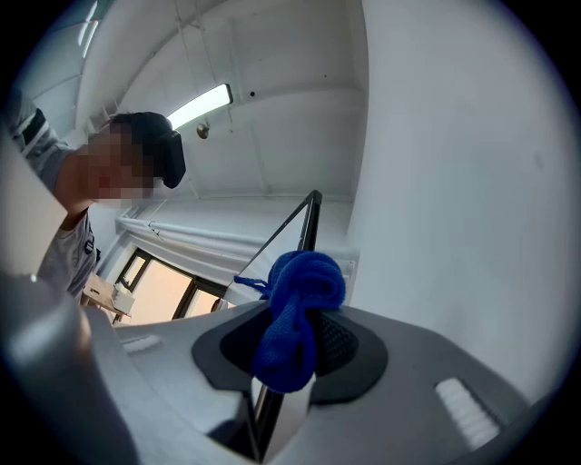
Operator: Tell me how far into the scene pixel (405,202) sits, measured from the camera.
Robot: 35.7 centimeters.
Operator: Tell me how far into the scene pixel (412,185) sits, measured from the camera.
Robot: 31.3 centimeters.
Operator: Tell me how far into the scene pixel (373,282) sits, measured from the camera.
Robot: 55.9 centimeters.
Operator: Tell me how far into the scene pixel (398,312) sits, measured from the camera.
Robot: 31.0 centimeters.
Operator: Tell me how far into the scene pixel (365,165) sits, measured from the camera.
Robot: 86.9 centimeters.
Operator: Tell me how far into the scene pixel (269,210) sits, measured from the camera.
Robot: 189.3 centimeters.
